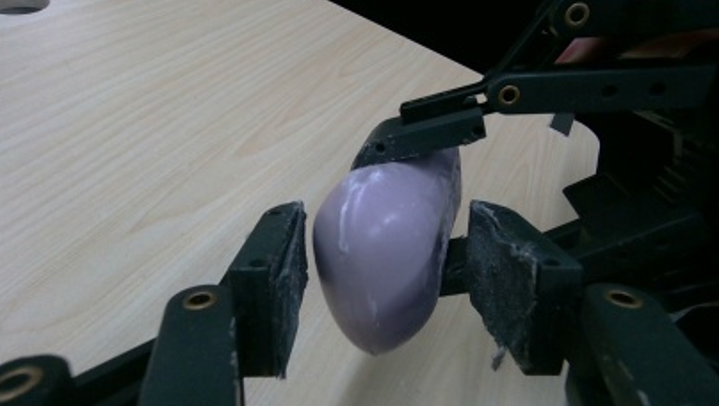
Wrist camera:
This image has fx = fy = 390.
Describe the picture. A dark robotic gripper with several fingers surrounds a smooth, rounded purple object above a light wood-grain surface.
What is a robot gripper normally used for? It is used for grasping and moving objects.
What is the distance between the camera and the point located at (x=385, y=244) (m)? Round it. 0.09 m.
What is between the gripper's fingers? A smooth, rounded purple object.
